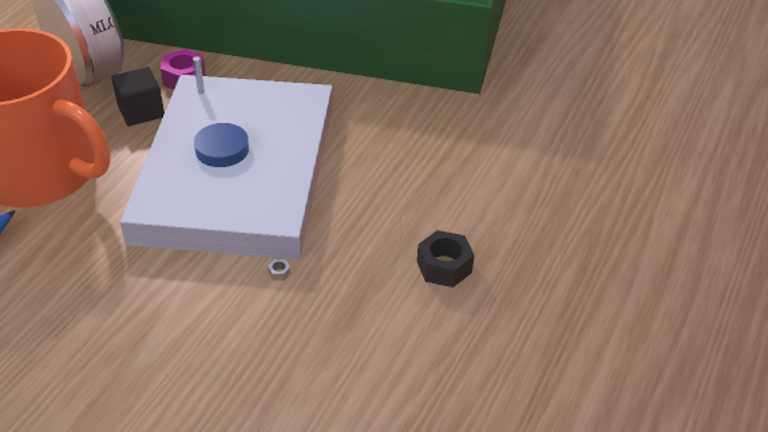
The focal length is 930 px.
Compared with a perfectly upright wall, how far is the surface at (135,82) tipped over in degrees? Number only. 90
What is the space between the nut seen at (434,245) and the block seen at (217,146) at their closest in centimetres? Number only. 7.7
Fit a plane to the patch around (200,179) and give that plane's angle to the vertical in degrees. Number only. 90
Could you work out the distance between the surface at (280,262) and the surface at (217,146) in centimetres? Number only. 10.3
